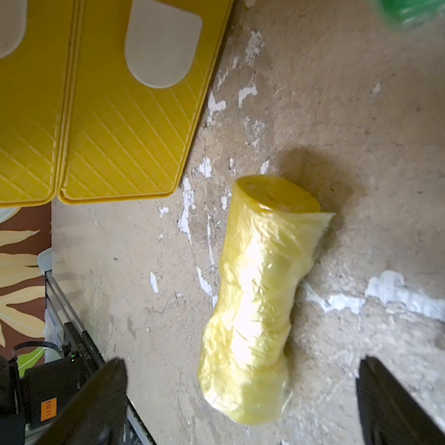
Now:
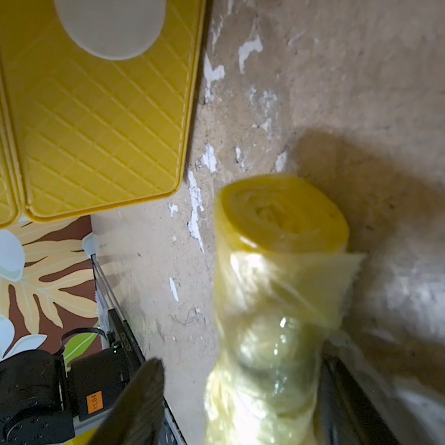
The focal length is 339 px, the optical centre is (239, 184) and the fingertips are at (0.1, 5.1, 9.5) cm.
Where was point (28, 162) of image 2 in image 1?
[73, 154]
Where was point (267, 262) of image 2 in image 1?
[278, 218]
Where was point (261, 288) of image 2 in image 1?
[272, 236]
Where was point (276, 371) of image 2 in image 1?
[270, 299]
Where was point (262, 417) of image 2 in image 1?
[258, 335]
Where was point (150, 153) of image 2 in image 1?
[159, 160]
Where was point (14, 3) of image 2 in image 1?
[98, 43]
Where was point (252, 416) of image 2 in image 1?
[249, 337]
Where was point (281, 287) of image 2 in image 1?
[285, 234]
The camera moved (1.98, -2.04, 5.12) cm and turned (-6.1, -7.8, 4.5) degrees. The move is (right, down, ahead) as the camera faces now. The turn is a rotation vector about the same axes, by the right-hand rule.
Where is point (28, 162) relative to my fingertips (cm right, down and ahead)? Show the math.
In image 1: (73, 154)
Lens distortion: small
Without the rotation = (73, 154) rotated by (6.1, 7.8, -4.5) degrees = (122, 131)
Disparity in x = 122 - 28 = 94 px
Pixels from centre = 122 - 239 = -117 px
Depth = (focal length * move right - pixels from centre * move ahead) / disparity = (339 * 1.98 - (-117) * 5.12) / 94 = (671.22 - (-599.04)) / 94 = 1270.26 / 94 = 13.5 cm
Right of the camera = (x - centre x) * depth / focal length = (28 - 239) * 13.5 / 339 = -8.4 cm
Down from the camera = (y - centre y) * depth / focal length = (162 - 184) * 13.5 / 339 = -0.9 cm
Offset = (right, down, depth) - fingertips = (-8.4, -0.9, 13.5) - (0.1, 5.1, 9.5) = (-8.5, -6.0, 4.0) cm
Between the fingers? no
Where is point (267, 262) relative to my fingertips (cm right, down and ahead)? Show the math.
In image 1: (278, 218)
Lens distortion: small
Without the rotation = (278, 218) rotated by (6.1, 7.8, -4.5) degrees = (327, 177)
Disparity in y = 177 - 262 = -85 px
Pixels from centre = 177 - 184 = -7 px
Depth = (focal length * move down - pixels from centre * move ahead) / disparity = (339 * (-2.04) - (-7) * 5.12) / (-85) = (-691.56 - (-35.84)) / (-85) = -655.72 / (-85) = 7.7 cm
Right of the camera = (x - centre x) * depth / focal length = (267 - 239) * 7.7 / 339 = 0.6 cm
Down from the camera = (y - centre y) * depth / focal length = (262 - 184) * 7.7 / 339 = 1.8 cm
Offset = (right, down, depth) - fingertips = (0.6, 1.8, 7.7) - (0.1, 5.1, 9.5) = (0.5, -3.3, -1.8) cm
Between the fingers? no
